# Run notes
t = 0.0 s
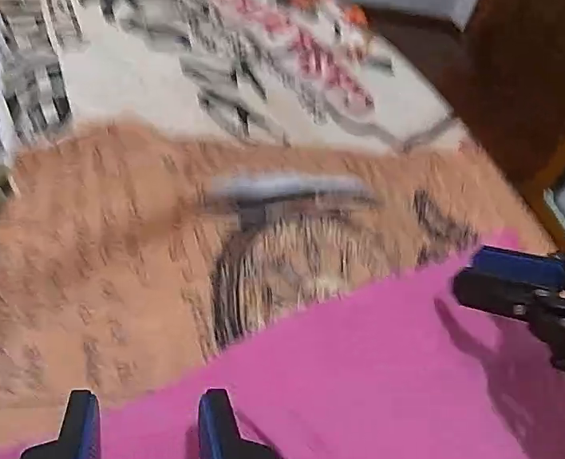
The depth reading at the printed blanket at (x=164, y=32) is 384 millimeters.
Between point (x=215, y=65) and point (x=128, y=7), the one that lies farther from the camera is point (x=128, y=7).
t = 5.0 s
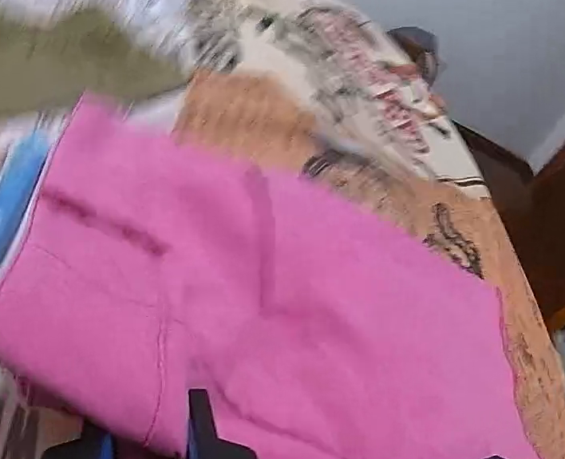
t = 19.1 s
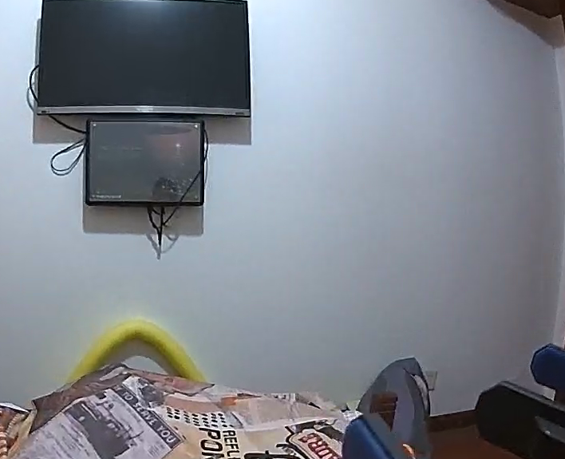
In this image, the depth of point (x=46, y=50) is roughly 1462 millimeters.
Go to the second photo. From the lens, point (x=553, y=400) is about 375 millimeters away.
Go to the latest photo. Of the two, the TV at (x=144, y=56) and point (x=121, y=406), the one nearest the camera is point (x=121, y=406).
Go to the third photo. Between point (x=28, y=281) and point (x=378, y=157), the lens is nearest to point (x=28, y=281).
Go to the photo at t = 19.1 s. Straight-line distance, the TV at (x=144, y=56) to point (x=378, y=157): 959 millimeters.
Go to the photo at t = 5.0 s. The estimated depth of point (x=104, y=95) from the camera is 376 millimeters.
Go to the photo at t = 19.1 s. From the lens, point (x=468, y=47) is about 2070 millimeters away.
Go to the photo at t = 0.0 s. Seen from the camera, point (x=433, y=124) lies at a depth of 403 millimeters.
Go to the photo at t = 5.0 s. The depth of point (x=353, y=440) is 168 millimeters.
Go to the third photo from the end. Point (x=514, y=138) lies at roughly 1717 millimeters from the camera.
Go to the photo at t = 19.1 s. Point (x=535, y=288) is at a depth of 2254 millimeters.
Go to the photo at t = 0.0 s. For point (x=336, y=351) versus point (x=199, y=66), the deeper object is point (x=199, y=66).
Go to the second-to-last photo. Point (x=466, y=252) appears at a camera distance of 449 millimeters.
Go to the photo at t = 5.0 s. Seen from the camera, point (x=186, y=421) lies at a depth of 101 millimeters.
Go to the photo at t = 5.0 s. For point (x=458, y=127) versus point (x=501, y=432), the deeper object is point (x=458, y=127).
